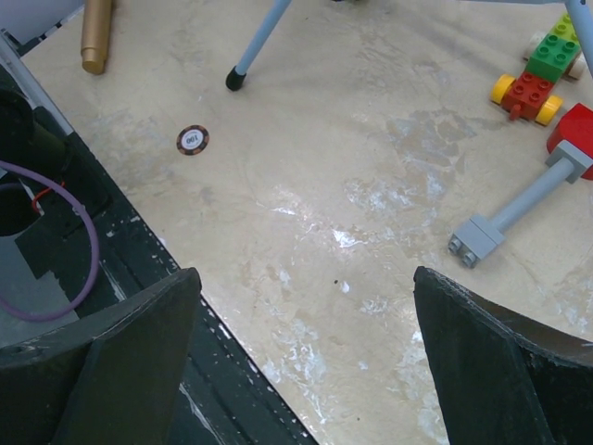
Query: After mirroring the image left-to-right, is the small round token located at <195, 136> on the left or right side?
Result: Right
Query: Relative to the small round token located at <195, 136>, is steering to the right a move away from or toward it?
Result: Away from
